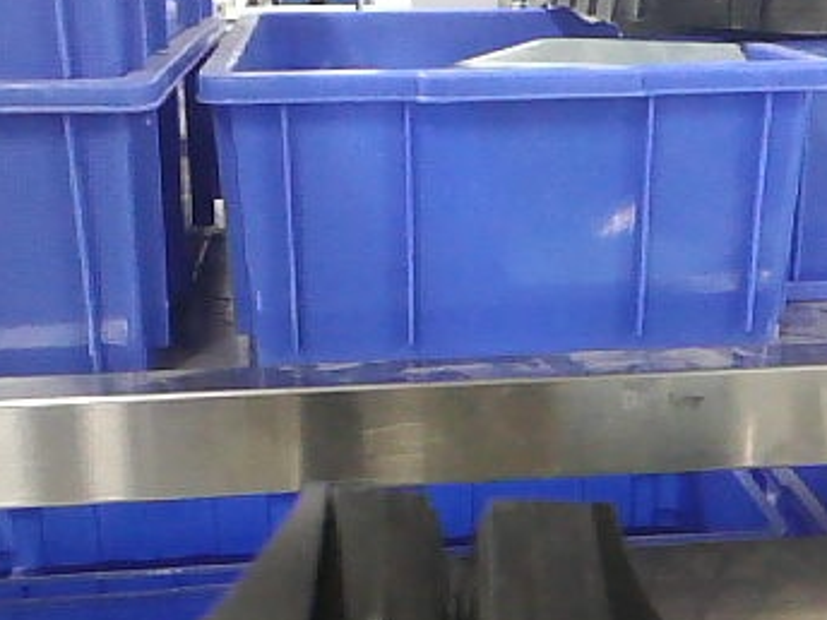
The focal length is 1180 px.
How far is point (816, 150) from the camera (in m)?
0.75
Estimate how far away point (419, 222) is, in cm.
64.3
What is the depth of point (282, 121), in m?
0.62
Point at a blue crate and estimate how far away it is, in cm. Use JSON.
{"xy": [431, 210], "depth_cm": 64.2}
